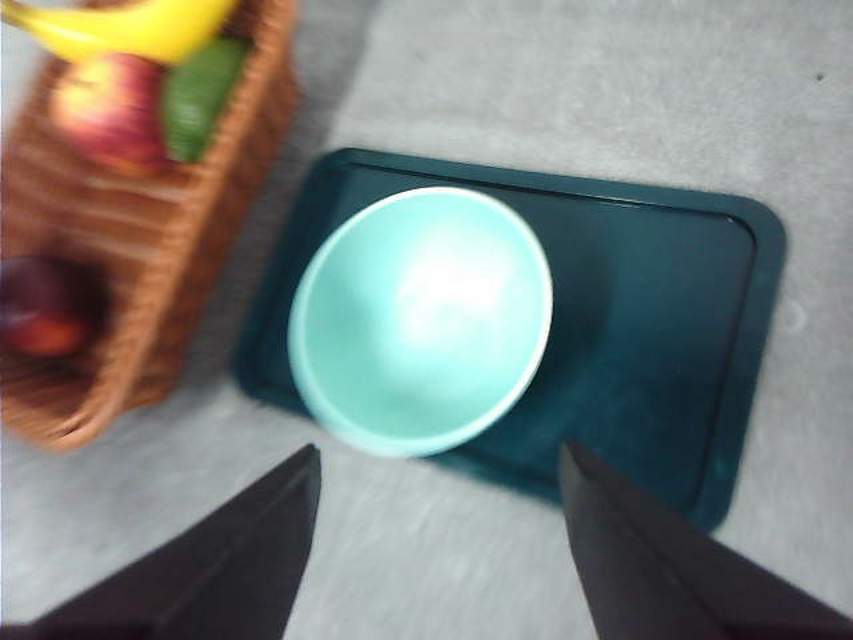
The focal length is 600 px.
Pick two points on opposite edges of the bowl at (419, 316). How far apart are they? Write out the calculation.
Physical span ≈ 12.4 cm
Opposite edges: (419, 190), (419, 456)
Apparent span = 456 - 190 = 266 px
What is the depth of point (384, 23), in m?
0.403
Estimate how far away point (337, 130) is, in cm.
38.7
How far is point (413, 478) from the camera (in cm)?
30.4
